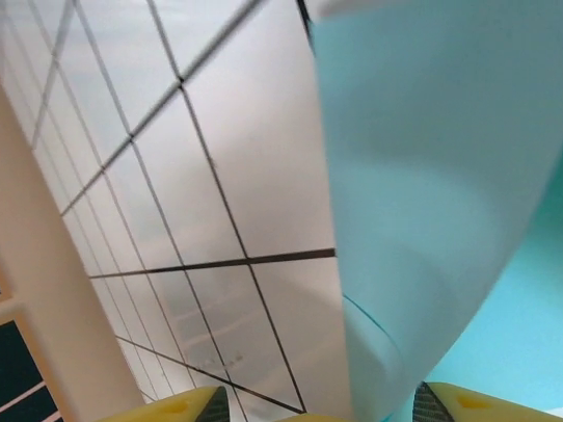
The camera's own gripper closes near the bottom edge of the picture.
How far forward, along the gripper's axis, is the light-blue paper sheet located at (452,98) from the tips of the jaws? It's 51mm.
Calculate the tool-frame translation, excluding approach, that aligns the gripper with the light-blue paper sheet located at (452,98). Move 36mm to the right and 61mm up.
